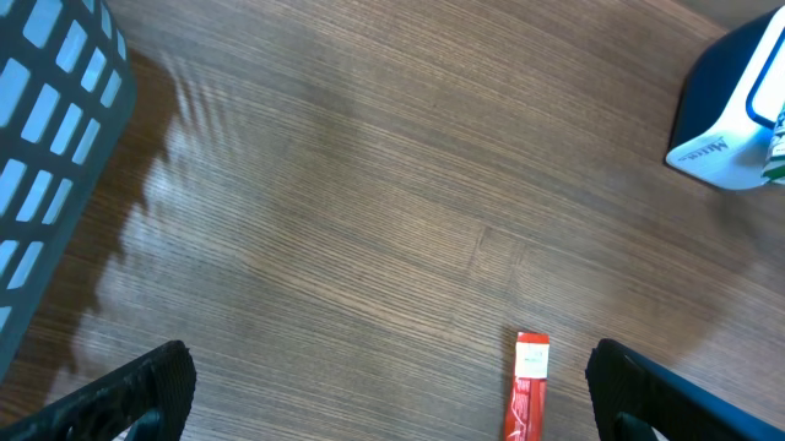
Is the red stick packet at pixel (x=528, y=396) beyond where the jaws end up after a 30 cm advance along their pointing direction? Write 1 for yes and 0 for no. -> 0
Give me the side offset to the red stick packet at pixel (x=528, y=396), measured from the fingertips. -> right 10.4 cm
